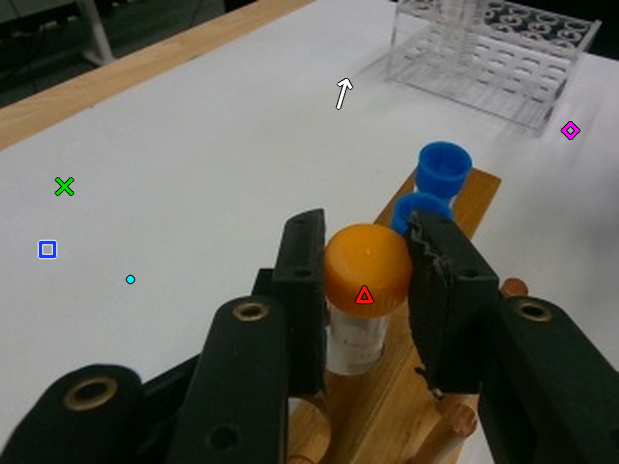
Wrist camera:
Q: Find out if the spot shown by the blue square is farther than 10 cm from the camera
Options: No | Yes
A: Yes
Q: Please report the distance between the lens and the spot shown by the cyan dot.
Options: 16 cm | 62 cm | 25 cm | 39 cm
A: 25 cm
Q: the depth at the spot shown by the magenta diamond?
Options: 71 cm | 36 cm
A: 36 cm
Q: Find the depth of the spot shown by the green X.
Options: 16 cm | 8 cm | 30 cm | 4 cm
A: 30 cm
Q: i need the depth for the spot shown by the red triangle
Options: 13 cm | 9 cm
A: 9 cm
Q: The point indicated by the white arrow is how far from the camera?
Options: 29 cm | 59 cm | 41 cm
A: 41 cm
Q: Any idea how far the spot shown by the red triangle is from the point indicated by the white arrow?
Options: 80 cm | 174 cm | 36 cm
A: 36 cm
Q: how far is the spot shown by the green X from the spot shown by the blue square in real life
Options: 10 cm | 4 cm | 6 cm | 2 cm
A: 6 cm
